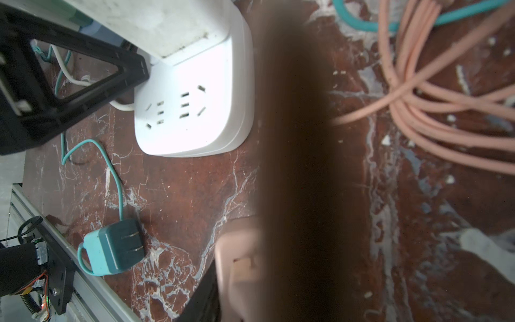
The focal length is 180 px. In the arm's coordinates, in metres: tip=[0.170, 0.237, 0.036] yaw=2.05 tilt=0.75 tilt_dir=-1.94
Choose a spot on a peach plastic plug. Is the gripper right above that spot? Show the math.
Peach plastic plug: at (239, 273)
Going straight down, the gripper lands at: (270, 248)
Error right in the image ≈ 0.014 m, after correcting for the viewing angle (in raw pixels, the point is left of the landing spot)
Error up in the image ≈ 0.011 m, after correcting for the viewing angle (in raw pixels, the point is below the landing spot)
Image right, in the arm's axes = (cos(yaw), sin(yaw)) = (cos(2.05), sin(2.05)) = (-0.461, 0.887)
Image up, in the arm's axes = (-sin(yaw), cos(yaw)) = (-0.887, -0.461)
Move = error right × image right + error up × image up = 0.014 × (-0.461, 0.887) + 0.011 × (-0.887, -0.461) = (-0.016, 0.007) m
New position = tip + move = (0.170, 0.237) + (-0.016, 0.007) = (0.154, 0.244) m
Length of the move = √((-0.016)² + 0.007²) = 0.017 m
Lined up (within 0.02 m)? 0.017 < 0.02, so yes
